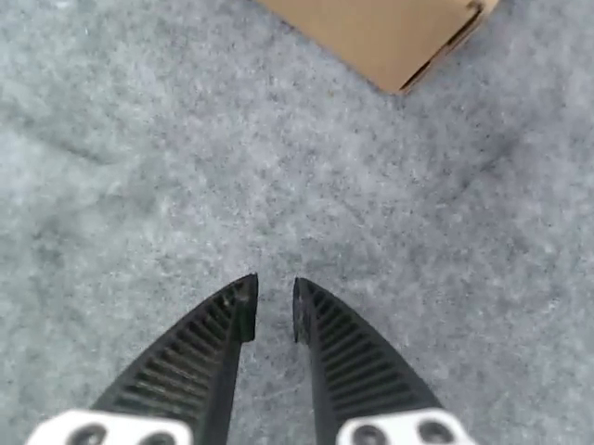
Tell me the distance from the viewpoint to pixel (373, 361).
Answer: roughly 96mm
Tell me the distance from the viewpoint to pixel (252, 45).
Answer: roughly 149mm
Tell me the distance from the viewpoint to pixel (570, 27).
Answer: roughly 166mm
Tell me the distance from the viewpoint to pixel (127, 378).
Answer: roughly 88mm
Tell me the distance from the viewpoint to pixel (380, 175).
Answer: roughly 150mm
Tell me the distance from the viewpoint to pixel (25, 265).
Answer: roughly 133mm
